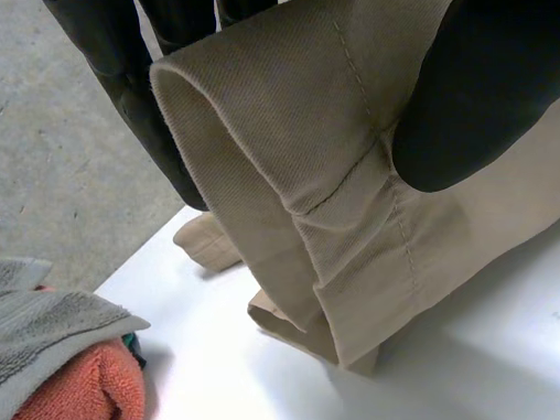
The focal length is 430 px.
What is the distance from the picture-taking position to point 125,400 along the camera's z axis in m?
0.28

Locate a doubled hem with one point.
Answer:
(320,195)

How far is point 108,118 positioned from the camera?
64.6 cm

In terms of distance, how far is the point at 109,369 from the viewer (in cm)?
28.1

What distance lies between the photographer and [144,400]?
11.57 inches

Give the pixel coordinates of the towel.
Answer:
(11, 351)

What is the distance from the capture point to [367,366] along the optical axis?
8.43 inches

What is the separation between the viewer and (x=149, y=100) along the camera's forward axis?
0.13m
